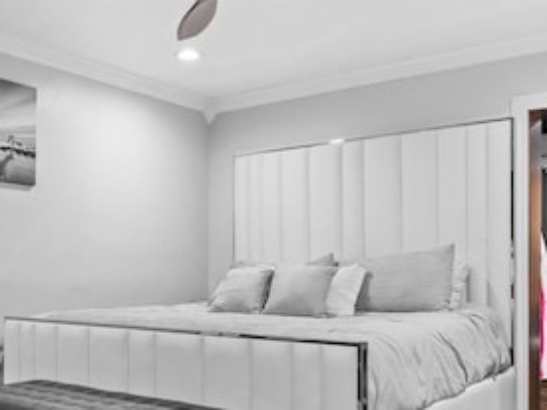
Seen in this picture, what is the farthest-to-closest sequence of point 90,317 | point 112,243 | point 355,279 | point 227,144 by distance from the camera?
point 227,144, point 112,243, point 355,279, point 90,317

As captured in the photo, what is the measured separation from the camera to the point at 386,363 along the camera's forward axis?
2689 millimetres

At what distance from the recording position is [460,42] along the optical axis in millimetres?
4479

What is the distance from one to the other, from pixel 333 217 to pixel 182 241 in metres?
1.27

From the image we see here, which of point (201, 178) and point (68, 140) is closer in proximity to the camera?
point (68, 140)

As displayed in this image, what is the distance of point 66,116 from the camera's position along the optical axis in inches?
176

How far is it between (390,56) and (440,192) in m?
0.96

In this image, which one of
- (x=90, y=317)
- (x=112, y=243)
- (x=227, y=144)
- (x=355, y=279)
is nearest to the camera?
(x=90, y=317)

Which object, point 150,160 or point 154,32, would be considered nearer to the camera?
point 154,32

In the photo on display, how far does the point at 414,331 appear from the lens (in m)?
3.13

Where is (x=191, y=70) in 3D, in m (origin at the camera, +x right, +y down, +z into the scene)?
(-0.59, -0.95, 4.89)

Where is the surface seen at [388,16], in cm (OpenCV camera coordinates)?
(62, -104, 401)

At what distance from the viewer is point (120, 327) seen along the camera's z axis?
9.87 feet

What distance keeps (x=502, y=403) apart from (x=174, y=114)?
10.3 ft

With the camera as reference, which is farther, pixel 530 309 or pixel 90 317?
pixel 530 309

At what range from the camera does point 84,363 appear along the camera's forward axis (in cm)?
310

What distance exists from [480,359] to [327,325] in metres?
1.06

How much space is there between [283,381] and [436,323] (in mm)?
1224

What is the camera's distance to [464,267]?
4367 millimetres

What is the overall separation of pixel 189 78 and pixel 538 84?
232cm

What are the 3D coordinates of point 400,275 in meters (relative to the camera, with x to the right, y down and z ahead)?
(0.74, 0.43, 4.13)

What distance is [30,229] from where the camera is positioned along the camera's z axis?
4.13 meters

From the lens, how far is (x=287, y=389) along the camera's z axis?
2489 millimetres
